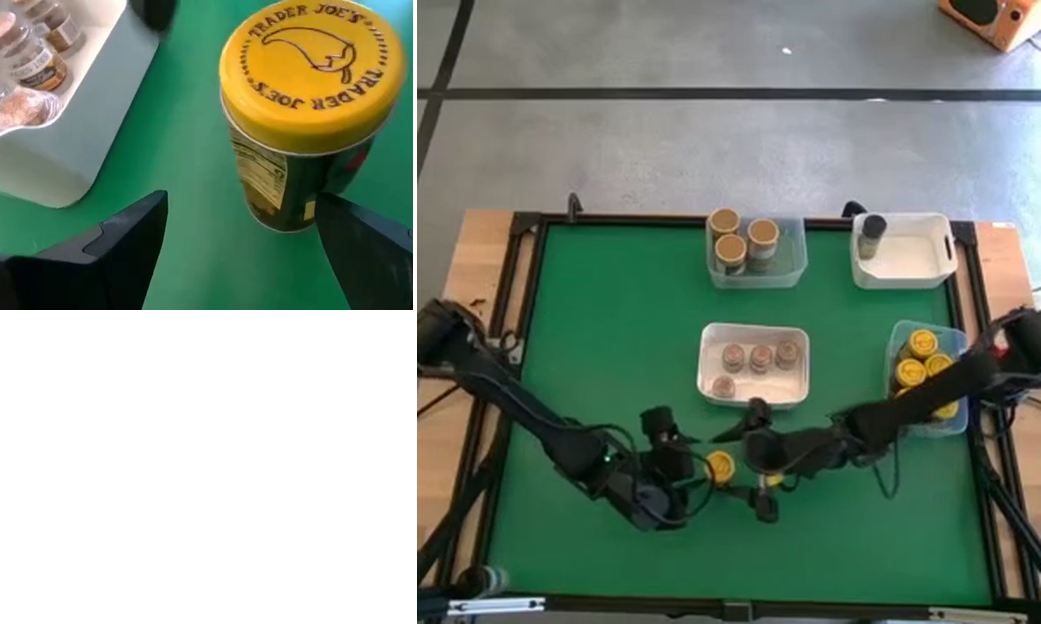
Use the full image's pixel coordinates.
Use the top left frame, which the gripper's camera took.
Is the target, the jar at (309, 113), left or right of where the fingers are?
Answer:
Right
